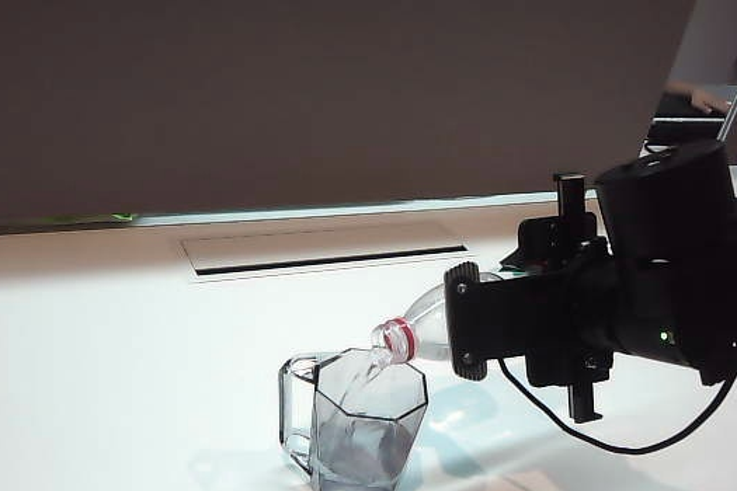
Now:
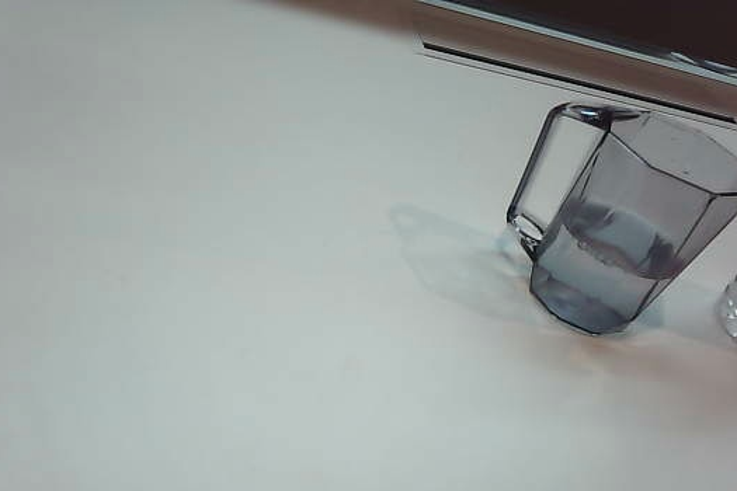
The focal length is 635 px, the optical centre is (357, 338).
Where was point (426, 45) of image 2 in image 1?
[198, 272]
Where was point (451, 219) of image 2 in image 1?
[242, 449]
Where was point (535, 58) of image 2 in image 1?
[295, 247]
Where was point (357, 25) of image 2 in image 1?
[135, 273]
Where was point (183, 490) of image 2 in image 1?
out of view
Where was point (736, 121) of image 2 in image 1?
[465, 247]
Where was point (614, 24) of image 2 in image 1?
[352, 196]
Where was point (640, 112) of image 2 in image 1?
[341, 353]
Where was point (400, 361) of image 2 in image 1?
out of view
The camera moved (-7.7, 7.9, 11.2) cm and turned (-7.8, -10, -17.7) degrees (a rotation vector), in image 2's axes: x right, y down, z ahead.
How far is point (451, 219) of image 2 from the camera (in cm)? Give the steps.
Same point in image 1: (242, 449)
Lens distortion: small
Corrected for the turn = (242, 449) rotated by (7.8, 10, 17.7) degrees = (339, 339)
Disparity in y = 339 - 219 = 120 px
Pixels from centre = 339 - 338 = 1 px
Depth = (focal length * move down - pixels from centre * move ahead) / disparity = (635 * 7.9 - 1 * 11.2) / 120 = (5016.5 - 11.2) / 120 = 5005.3 / 120 = 41.7 cm
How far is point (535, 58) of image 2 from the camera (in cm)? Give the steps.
Same point in image 1: (295, 247)
Lens distortion: small
Corrected for the turn = (295, 247) rotated by (7.8, 10, 17.7) degrees = (450, 159)
Disparity in y = 159 - 58 = 101 px
Pixels from centre = 159 - 338 = -179 px
Depth = (focal length * move down - pixels from centre * move ahead) / disparity = (635 * 7.9 - (-179) * 11.2) / 101 = (5016.5 - (-2004.8)) / 101 = 7021.3 / 101 = 69.5 cm
